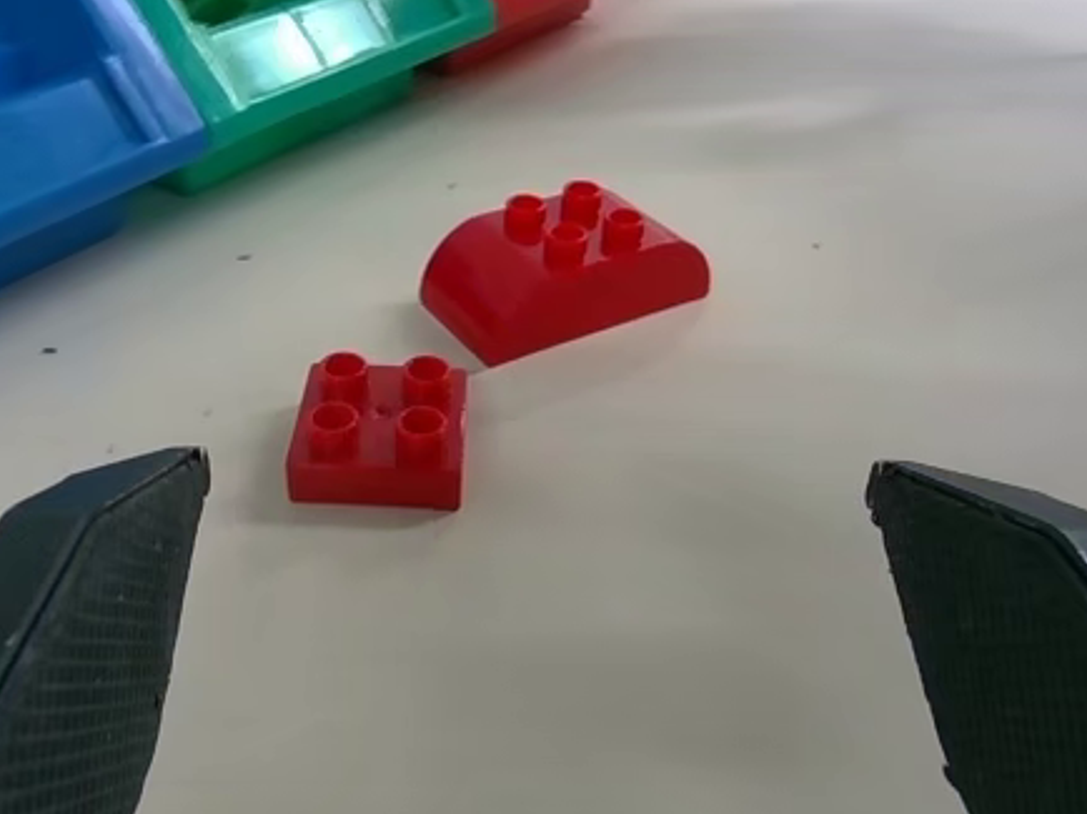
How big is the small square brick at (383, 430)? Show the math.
Real span ≈ 3.1 cm
Edge pixels: (295, 425), (463, 435)
Apparent span = √((463 − 295)² + (435 − 425)²) = 168 px
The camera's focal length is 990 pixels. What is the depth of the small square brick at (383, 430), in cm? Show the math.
Depth = focal length × real span ÷ apparent span = 990 × 3.1 ÷ 168 = 18.3 cm
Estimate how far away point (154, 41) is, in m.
0.232
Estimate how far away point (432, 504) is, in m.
0.180
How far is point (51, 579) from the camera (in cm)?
6.8
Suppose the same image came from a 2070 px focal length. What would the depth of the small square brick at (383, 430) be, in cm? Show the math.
Depth = focal length × real span ÷ apparent span = 2070 × 3.1 ÷ 168 = 38.2 cm
